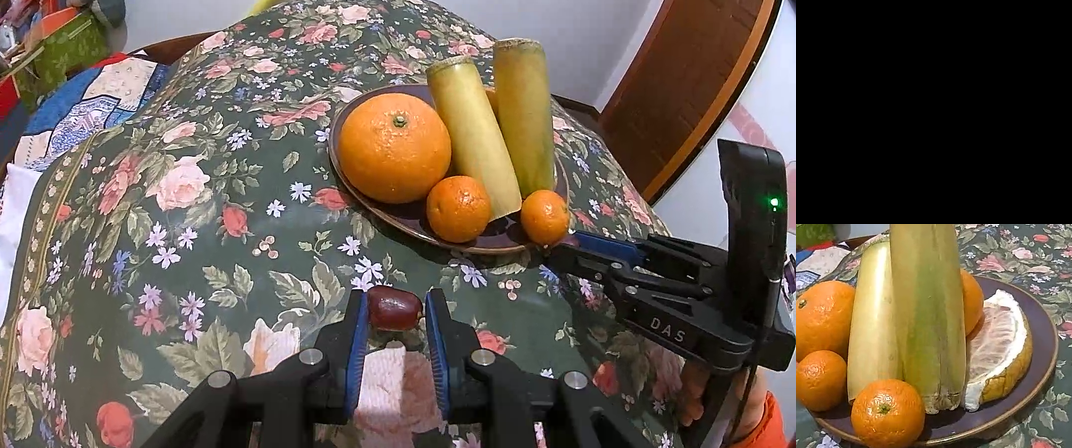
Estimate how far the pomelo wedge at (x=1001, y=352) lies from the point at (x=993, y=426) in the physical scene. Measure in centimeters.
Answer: 4.2
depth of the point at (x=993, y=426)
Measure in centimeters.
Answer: 13.2
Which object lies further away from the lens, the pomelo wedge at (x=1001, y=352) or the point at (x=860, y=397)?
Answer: pomelo wedge at (x=1001, y=352)
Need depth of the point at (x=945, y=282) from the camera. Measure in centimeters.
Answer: 12.3
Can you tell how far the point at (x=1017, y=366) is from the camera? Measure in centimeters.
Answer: 13.9
